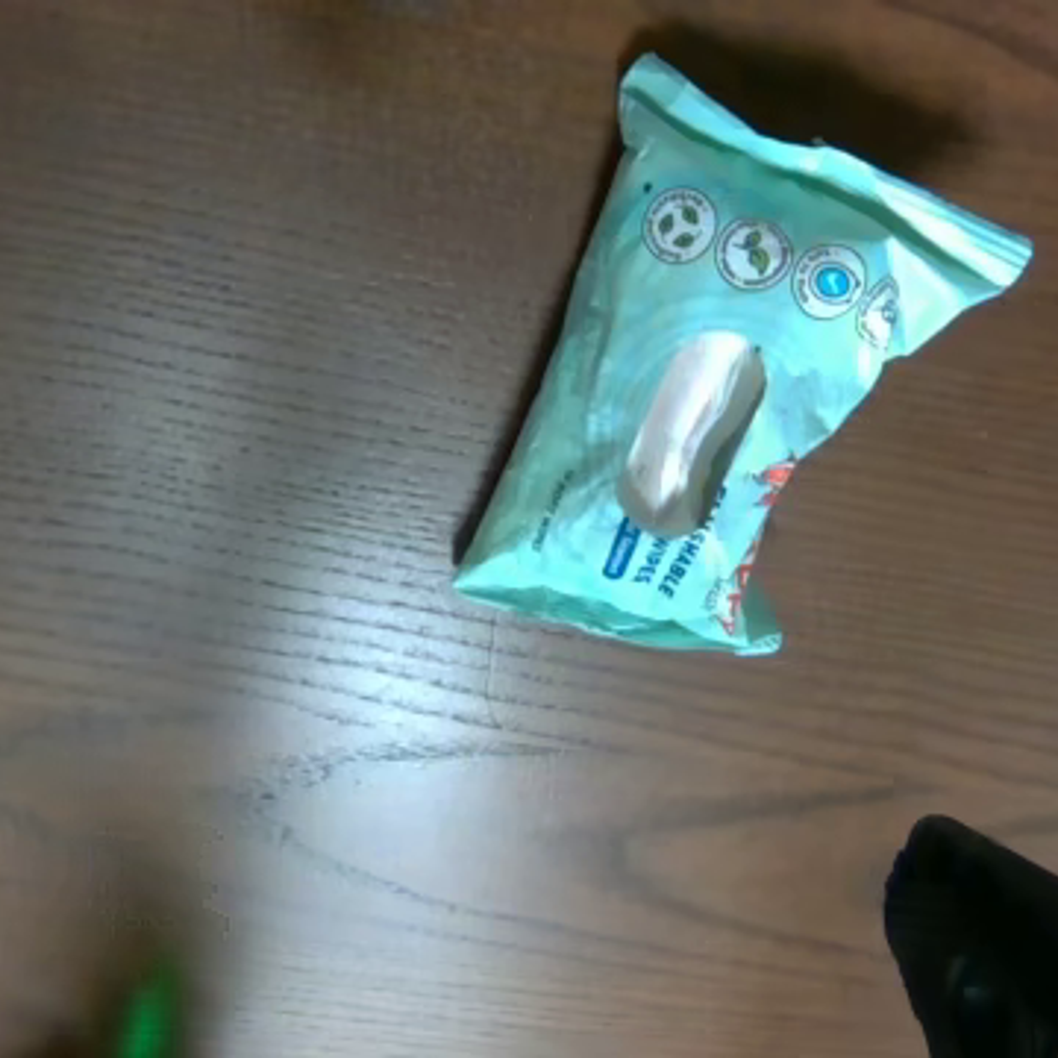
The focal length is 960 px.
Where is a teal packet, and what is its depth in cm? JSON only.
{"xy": [780, 265], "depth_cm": 18.1}
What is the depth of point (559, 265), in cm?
21.6
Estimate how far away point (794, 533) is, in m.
0.252
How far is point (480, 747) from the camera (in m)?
0.283
